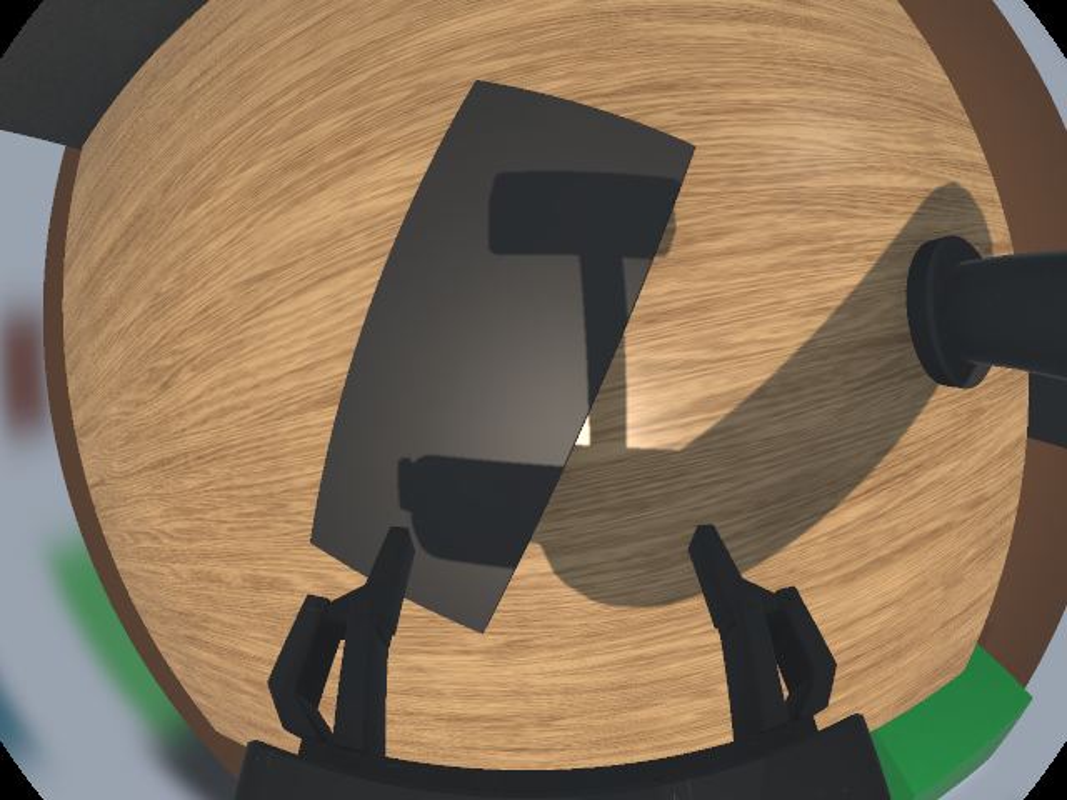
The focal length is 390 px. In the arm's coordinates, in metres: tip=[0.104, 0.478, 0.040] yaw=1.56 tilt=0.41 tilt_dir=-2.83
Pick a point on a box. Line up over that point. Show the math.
Box: pixel (492, 339)
Where the gripper would land: (564, 484)
Offset right in the image ≈ -0.030 m
Offset up in the image ≈ 0.067 m
Image right, in the arm's axes = (cos(yaw), sin(yaw)) = (cos(1.56), sin(1.56)) = (0.011, 1.000)
Image up, in the arm's axes = (-sin(yaw), cos(yaw)) = (-1.000, 0.011)
Move = offset right · image right + offset up · image up = -0.030 · (0.011, 1.000) + 0.067 · (-1.000, 0.011) = (-0.067, -0.029) m
Goal = tip + move = (0.104, 0.478) + (-0.067, -0.029) = (0.037, 0.449) m
Length of the move = √((-0.067)² + (-0.029)²) = 0.073 m
Lined up before moving (within 0.02 m)? 0.073 ≥ 0.02, so no
